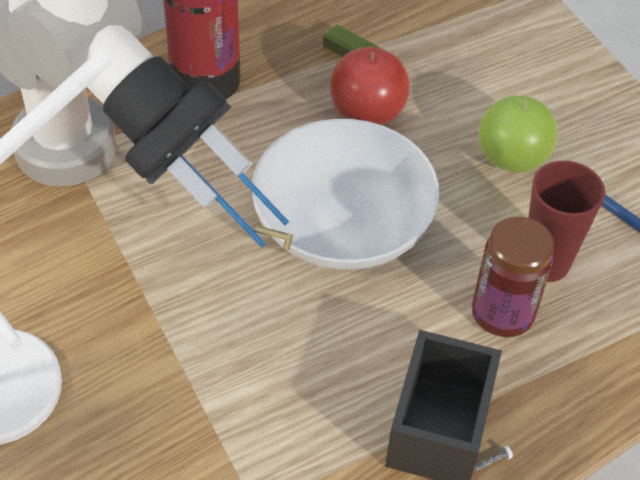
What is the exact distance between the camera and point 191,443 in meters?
1.042

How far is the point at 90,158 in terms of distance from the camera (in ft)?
3.925

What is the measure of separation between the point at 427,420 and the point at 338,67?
1.284 ft

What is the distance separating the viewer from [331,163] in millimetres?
1227

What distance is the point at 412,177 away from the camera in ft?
3.946

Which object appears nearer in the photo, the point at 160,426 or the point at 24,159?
the point at 160,426

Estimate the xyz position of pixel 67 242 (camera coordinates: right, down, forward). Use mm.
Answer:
(-247, 2, 1172)

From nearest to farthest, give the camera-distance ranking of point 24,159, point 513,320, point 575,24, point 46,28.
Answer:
point 46,28
point 513,320
point 24,159
point 575,24

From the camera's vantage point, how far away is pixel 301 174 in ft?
3.995

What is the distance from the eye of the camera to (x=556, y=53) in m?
1.355

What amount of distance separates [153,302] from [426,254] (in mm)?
269

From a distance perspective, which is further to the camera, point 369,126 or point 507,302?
point 369,126

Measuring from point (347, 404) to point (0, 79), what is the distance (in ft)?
2.126

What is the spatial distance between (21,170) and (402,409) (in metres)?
0.488

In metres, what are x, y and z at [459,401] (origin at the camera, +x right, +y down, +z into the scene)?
(0.125, 0.144, 1.072)

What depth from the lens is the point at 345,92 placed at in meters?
1.229

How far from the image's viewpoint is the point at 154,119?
1.027m
